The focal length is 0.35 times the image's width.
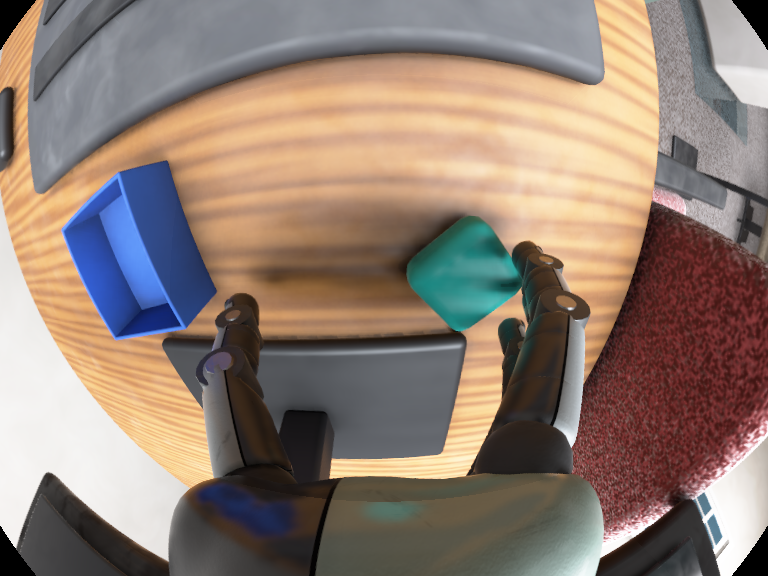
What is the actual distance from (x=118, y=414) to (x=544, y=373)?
0.634 m

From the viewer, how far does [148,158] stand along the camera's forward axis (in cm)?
11.9

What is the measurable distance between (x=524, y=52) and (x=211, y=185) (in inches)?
7.38

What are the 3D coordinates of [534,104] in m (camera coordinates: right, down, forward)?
(0.086, -0.104, 0.113)

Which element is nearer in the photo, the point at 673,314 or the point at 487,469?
the point at 487,469

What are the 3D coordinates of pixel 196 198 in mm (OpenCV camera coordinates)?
(-118, -56, 137)

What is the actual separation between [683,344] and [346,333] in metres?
0.275

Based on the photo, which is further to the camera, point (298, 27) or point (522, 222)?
point (522, 222)

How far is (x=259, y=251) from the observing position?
157 mm

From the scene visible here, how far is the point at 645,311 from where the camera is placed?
0.544ft

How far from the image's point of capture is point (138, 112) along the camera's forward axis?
88mm

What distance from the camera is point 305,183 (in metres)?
0.138

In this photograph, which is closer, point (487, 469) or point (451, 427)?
point (487, 469)

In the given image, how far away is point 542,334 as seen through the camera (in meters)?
0.060

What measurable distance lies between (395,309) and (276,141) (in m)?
0.127

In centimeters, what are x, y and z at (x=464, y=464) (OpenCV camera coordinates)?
(11.2, 24.6, 31.3)

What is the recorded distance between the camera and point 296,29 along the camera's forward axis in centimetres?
7.9

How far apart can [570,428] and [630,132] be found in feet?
0.683

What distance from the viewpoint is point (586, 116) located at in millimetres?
113

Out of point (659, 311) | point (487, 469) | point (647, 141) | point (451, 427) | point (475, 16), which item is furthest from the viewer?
point (451, 427)

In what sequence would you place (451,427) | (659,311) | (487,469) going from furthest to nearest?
(451,427) → (659,311) → (487,469)

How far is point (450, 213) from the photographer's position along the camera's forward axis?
14.8cm

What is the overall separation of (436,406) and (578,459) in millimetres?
239
